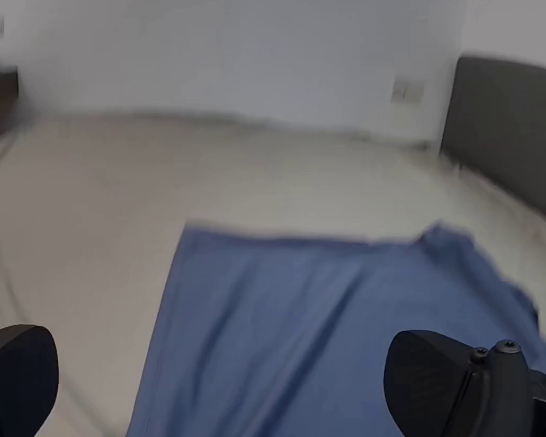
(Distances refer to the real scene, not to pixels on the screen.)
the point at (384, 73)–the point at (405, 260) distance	105 centimetres.
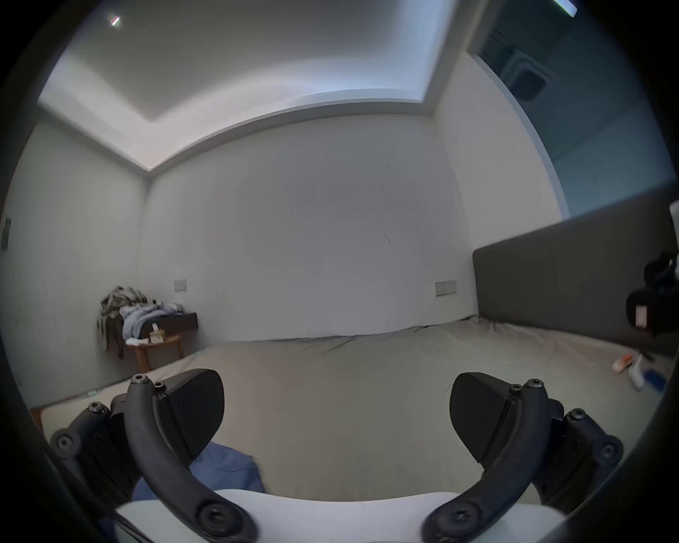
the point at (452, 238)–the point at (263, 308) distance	147 centimetres.
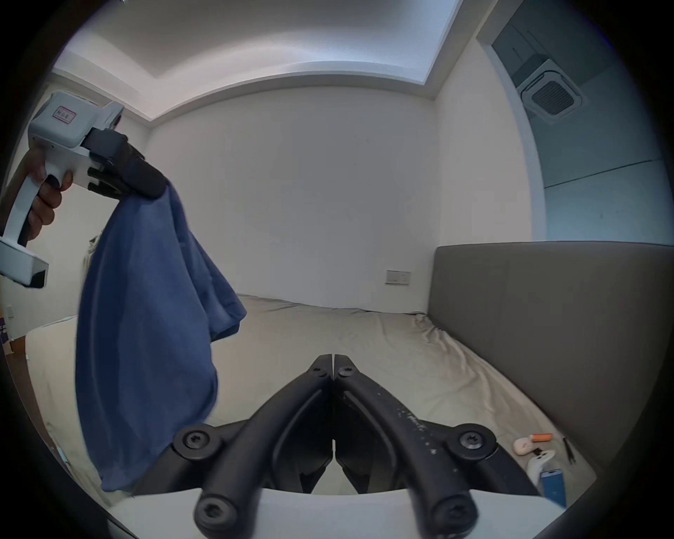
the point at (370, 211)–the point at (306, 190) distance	47 centimetres.
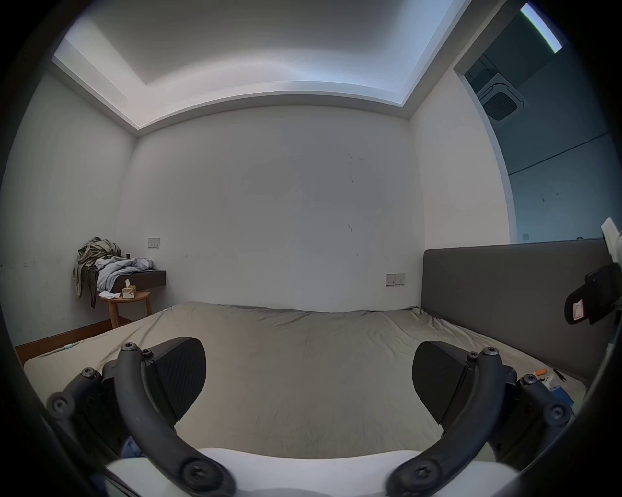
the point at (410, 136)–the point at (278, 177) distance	136 centimetres.
